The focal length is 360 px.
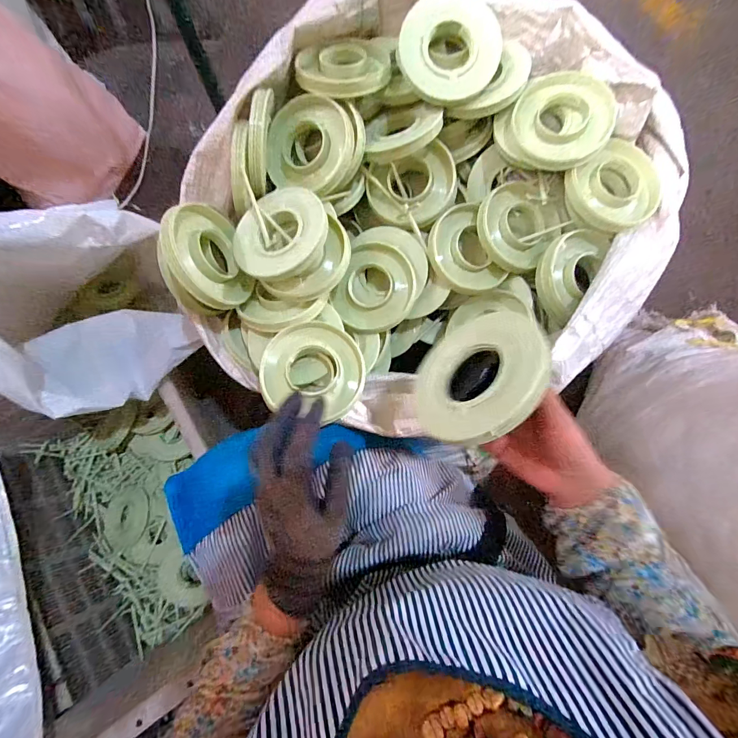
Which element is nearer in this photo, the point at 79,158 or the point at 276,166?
the point at 276,166

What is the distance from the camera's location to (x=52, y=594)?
0.67m

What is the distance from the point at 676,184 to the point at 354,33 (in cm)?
51.1

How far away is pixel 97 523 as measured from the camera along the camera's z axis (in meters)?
0.82

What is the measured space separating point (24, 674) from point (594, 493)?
86.1 cm

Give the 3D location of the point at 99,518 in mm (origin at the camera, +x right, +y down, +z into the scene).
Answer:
(-625, 346, 826)

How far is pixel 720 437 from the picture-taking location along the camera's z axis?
1.518ft

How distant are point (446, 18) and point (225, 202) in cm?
37.8

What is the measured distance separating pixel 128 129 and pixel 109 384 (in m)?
0.89

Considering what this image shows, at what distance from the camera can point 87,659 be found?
25.56 inches

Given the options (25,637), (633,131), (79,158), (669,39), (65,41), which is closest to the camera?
(633,131)

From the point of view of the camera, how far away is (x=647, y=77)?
49.5cm

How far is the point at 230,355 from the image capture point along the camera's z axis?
0.51m

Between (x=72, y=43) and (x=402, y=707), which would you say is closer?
(x=402, y=707)

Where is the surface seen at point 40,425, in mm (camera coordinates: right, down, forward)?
(-733, 127, 796)

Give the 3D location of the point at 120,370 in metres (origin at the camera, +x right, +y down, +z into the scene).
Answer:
(-0.457, 0.004, 0.657)

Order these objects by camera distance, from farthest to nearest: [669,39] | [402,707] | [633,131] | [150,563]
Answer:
[669,39], [150,563], [633,131], [402,707]

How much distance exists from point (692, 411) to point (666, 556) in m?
0.33

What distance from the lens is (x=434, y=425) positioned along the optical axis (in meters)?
0.31

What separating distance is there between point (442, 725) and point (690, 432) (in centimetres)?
52.7

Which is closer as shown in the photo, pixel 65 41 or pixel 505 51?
pixel 505 51

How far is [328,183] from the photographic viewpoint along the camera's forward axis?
19.21 inches

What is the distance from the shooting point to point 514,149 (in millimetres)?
511
